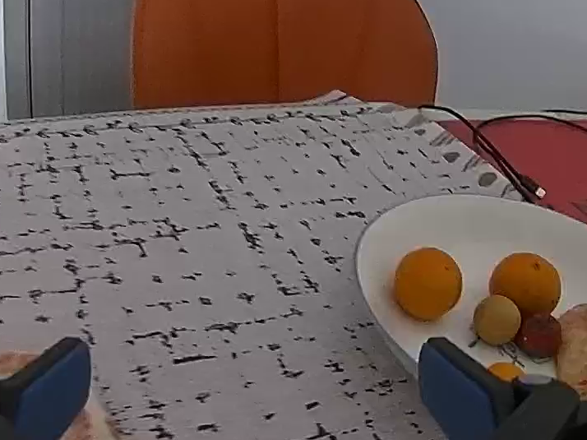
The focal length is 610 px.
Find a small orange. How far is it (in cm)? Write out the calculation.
Position in the image: (426, 289)
Edges: (402, 258), (451, 308)
Span in pixels = √((451 − 402)² + (308 − 258)²) = 70 px
True span ≈ 3.8 cm
Distance = focal length × true span / span in pixels = 610 × 3.8 / 70 = 33.1 cm
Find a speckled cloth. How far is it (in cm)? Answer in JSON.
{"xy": [192, 243], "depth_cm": 37.2}
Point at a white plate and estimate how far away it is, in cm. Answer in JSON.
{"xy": [476, 229], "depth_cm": 37.9}
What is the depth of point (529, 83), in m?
1.080
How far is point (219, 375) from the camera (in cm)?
28.4
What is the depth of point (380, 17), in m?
0.880
